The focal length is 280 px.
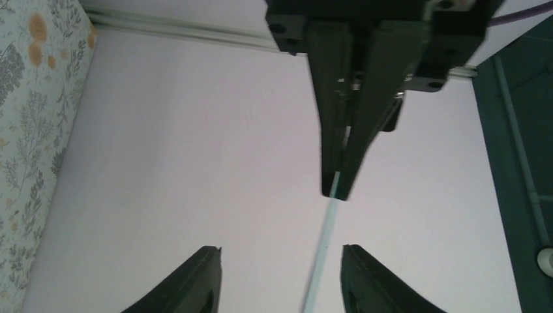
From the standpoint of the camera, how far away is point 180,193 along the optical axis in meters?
0.540

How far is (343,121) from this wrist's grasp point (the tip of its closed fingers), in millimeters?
66

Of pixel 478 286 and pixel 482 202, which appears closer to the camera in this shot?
pixel 478 286

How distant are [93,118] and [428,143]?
73.8cm

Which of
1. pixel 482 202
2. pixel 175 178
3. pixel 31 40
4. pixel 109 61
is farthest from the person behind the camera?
pixel 482 202

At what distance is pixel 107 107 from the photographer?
56.8 centimetres

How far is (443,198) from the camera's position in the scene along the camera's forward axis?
2.059 ft

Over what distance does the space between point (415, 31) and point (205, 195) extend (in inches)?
19.48

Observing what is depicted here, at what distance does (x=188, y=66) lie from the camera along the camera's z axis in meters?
0.625

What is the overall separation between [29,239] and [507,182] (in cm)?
221.1

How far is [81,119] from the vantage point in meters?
0.551

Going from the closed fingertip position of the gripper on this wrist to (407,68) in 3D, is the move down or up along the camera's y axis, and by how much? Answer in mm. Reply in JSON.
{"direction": "up", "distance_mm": 70}

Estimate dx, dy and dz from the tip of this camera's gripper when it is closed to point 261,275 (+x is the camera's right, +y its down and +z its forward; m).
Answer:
(-0.033, 0.182, 0.423)

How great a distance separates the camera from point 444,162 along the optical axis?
2.153 ft

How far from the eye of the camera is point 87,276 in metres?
0.475

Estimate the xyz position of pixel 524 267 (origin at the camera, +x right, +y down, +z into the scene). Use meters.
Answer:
(1.384, 0.605, 1.554)

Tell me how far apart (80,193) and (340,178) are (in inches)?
21.71

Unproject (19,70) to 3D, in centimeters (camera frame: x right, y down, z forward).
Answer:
(-37.1, -12.7, 39.8)

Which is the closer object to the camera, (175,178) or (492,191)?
(175,178)

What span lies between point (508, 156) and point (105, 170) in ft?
7.167

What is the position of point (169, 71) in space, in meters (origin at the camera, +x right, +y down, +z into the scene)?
(-0.238, -0.193, 0.615)

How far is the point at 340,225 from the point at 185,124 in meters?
0.382

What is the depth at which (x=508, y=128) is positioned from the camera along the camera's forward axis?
1826 millimetres

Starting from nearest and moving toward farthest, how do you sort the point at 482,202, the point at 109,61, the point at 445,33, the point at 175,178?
the point at 445,33
the point at 175,178
the point at 109,61
the point at 482,202

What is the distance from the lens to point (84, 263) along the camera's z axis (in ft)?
1.575

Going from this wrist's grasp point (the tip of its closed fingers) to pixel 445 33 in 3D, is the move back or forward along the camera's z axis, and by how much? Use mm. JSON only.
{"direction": "forward", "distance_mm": 30}

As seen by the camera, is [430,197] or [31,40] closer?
[31,40]
